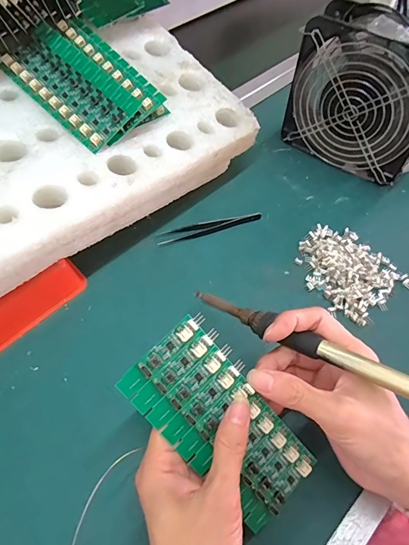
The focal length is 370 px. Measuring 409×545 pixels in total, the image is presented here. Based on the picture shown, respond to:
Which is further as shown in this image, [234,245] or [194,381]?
[234,245]

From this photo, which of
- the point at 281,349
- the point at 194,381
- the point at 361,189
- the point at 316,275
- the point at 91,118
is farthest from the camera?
the point at 361,189

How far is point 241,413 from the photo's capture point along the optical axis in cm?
23.7

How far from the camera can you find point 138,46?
40.9cm

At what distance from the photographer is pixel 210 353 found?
0.246 metres

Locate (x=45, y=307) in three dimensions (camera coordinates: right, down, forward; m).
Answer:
(-0.147, 0.033, 0.341)

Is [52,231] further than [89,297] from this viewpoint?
No

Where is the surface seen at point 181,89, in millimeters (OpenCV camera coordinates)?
(-25, -199, 400)

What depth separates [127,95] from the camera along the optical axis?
333 millimetres

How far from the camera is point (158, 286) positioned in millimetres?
369

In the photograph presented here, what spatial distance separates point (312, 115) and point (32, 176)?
312mm

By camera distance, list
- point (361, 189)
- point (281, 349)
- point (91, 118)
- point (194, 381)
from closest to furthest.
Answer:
point (194, 381)
point (281, 349)
point (91, 118)
point (361, 189)

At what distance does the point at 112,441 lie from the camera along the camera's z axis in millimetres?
298

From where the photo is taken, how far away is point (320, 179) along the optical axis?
0.448 meters

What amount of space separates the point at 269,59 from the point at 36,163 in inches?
27.77

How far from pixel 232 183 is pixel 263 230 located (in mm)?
74

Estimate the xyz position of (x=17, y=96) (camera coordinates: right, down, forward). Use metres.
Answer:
(-0.173, -0.163, 0.343)

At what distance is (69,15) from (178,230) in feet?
0.793

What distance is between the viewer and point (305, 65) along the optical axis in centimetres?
39.4

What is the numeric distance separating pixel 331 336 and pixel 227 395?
83 mm

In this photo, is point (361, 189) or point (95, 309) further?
point (361, 189)

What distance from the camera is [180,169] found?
0.352m

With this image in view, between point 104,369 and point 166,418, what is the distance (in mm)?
111
